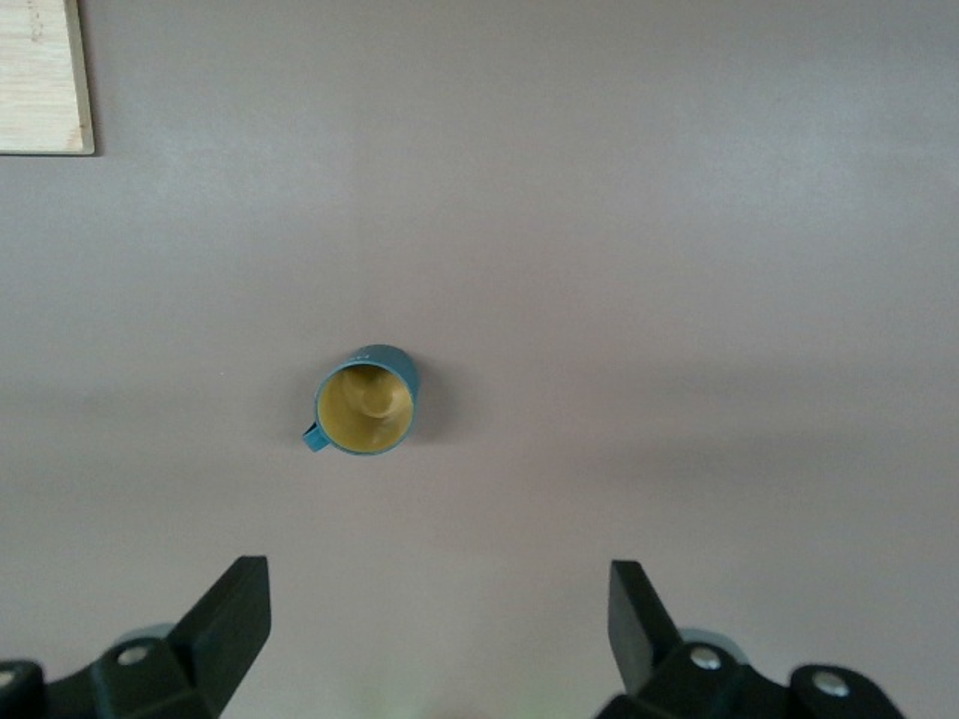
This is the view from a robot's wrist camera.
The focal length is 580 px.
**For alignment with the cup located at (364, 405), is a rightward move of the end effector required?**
No

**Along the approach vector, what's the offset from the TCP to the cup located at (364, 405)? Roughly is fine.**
It's 41 cm.

